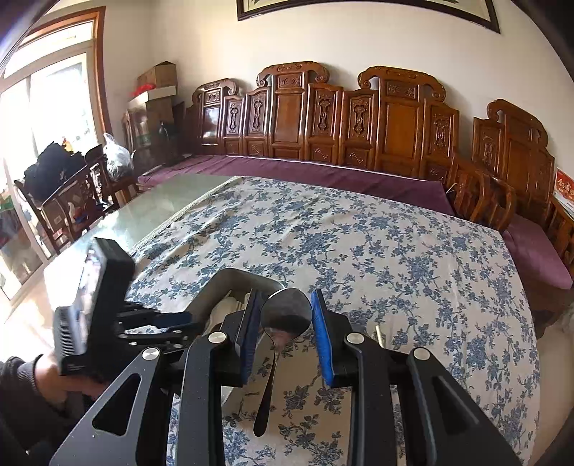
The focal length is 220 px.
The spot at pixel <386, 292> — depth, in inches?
13.8 in
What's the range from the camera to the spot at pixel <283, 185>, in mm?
721 mm
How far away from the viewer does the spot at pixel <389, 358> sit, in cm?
6.7 cm
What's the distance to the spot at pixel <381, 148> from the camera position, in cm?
109.1 cm
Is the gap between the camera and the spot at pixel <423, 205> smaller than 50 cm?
No
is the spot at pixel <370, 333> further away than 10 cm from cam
Yes
